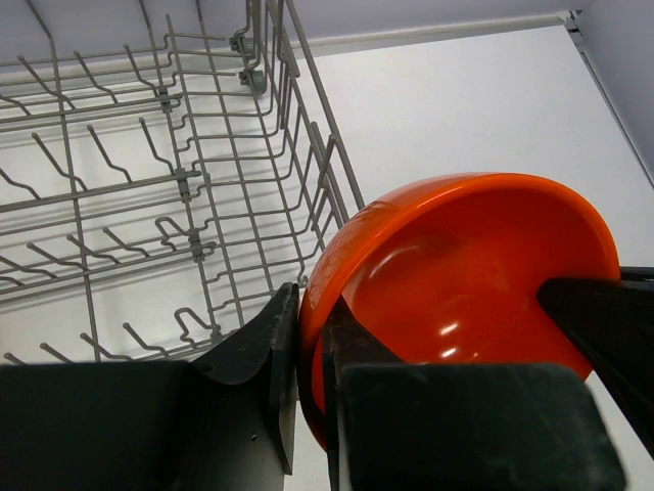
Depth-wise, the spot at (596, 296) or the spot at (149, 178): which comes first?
Going with the spot at (596, 296).
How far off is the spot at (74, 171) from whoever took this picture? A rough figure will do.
Looks like 43 cm.
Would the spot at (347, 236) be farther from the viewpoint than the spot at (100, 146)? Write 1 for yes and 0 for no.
0
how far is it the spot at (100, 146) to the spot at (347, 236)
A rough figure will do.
Estimated: 40 cm.
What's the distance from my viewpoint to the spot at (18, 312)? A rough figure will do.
38 cm from the camera.
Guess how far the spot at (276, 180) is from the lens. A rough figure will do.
45 cm from the camera.
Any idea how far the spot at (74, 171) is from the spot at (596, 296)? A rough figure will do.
Roughly 49 cm in a straight line.
